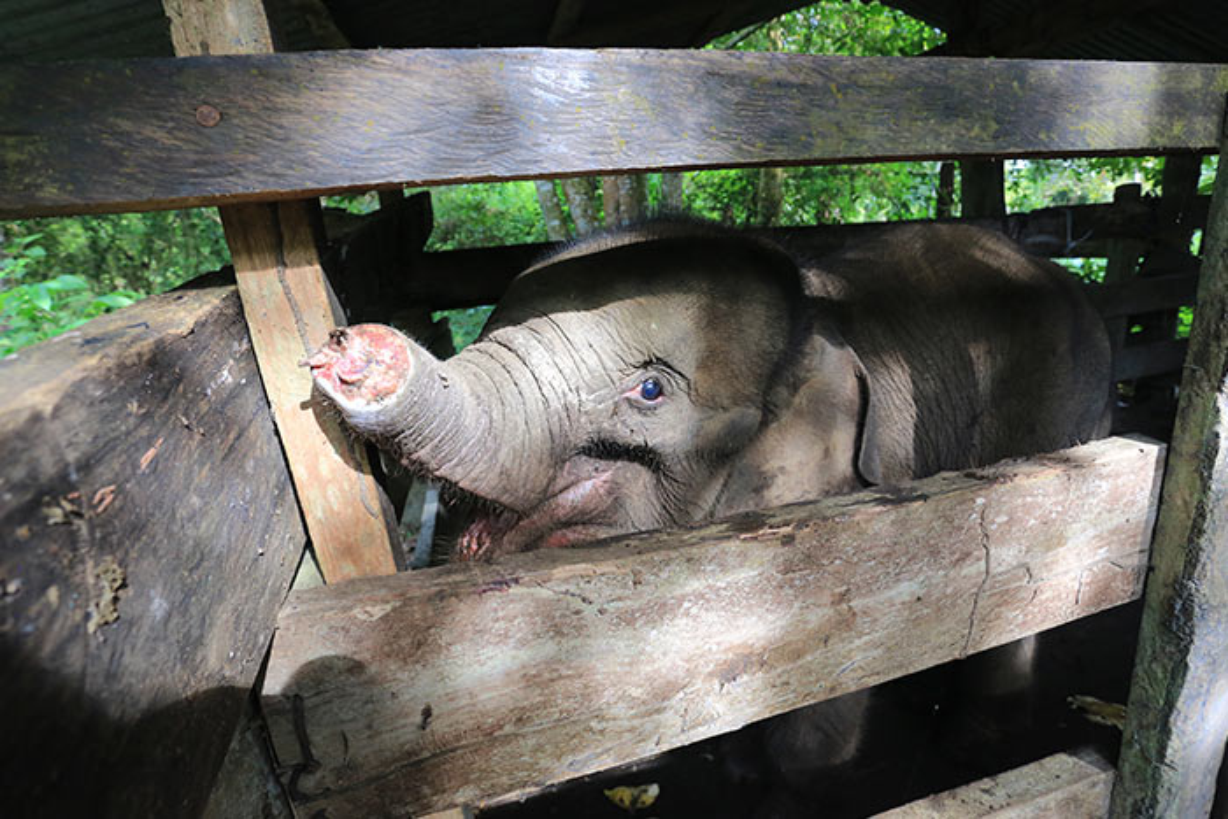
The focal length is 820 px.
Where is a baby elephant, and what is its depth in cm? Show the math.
Position in the image: (730, 377)
Edges: (351, 420), (1102, 335)
Size in the image = √((1102 − 351)² + (420 − 335)²) = 756 px
True size ≈ 105.0 cm
Depth = focal length × true size ÷ size in the image = 820 × 105.0 ÷ 756 = 113.9 cm
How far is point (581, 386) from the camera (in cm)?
104.9
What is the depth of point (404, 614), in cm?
61.0
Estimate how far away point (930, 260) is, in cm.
166.6
